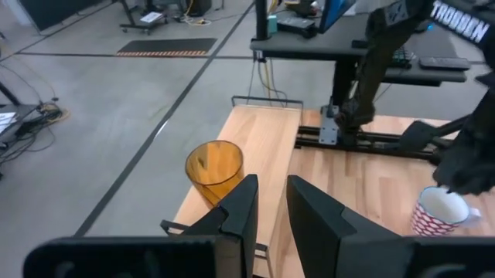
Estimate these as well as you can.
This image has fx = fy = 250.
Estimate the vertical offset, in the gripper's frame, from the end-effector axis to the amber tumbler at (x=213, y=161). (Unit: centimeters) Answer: 12.0 cm down
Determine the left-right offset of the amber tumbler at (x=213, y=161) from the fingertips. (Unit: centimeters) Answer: 7.1 cm left
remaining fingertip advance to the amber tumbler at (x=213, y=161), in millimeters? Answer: around 288 mm
